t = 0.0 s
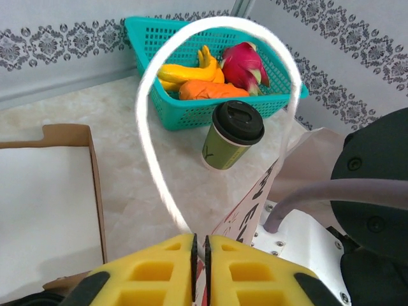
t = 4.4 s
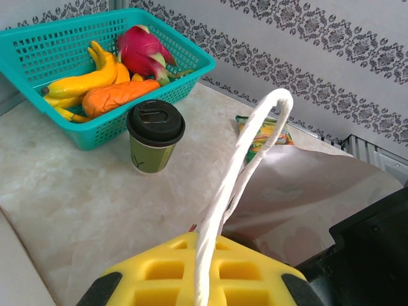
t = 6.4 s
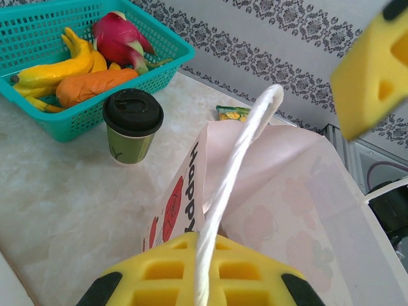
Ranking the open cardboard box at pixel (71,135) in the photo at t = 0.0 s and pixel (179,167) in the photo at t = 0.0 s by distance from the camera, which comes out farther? Pixel (179,167) in the photo at t = 0.0 s
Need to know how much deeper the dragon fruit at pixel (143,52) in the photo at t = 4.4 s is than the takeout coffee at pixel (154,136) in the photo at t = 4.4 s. ~6.6 inches
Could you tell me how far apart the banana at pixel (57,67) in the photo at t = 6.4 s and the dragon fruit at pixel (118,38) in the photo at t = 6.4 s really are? ~5.7 inches
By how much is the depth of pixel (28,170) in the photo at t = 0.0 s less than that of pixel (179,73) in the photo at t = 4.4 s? 8.8 inches
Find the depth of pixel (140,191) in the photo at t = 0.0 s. ~15.7 inches
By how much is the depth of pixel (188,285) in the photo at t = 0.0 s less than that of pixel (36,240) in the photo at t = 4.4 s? 10.9 inches
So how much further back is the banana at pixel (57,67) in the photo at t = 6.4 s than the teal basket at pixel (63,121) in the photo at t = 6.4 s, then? ~2.4 inches
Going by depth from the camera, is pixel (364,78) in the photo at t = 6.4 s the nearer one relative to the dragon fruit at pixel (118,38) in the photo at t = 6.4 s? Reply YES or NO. YES
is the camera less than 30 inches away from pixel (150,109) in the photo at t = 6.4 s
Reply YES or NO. YES
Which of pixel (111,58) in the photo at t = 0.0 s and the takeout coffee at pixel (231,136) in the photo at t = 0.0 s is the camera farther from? Pixel (111,58) in the photo at t = 0.0 s
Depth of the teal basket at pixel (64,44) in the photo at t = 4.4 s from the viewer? ~19.8 inches
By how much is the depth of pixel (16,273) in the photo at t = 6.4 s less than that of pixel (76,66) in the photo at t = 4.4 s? 9.5 inches
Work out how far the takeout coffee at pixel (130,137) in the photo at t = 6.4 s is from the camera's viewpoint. ~14.1 inches
